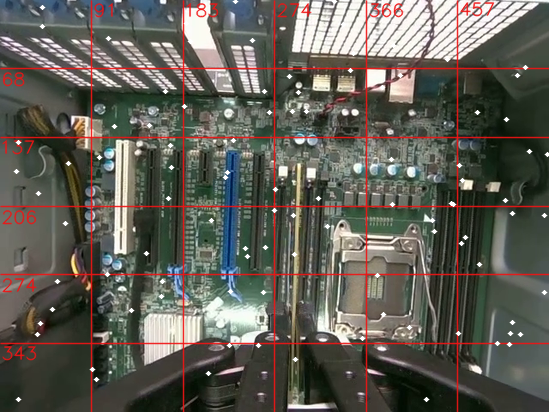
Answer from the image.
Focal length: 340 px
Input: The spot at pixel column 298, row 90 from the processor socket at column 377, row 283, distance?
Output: 0.163 m.
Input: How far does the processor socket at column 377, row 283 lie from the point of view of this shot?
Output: 0.268 m.
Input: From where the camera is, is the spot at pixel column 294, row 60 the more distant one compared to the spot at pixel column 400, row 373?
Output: Yes.
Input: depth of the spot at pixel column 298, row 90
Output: 0.258 m.
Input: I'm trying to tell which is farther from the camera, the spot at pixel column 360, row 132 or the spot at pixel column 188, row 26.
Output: The spot at pixel column 360, row 132.
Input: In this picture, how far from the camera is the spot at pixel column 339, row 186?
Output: 0.266 m.
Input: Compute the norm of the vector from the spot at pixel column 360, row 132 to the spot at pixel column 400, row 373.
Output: 0.203 m.
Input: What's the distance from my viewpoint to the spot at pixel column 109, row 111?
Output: 0.262 m.
